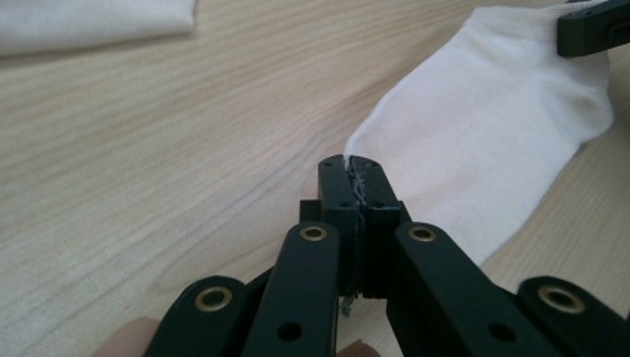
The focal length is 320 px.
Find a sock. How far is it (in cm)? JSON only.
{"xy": [473, 133], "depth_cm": 15.5}
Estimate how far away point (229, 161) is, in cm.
12.2
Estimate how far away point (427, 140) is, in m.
0.143
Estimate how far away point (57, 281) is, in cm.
9.1
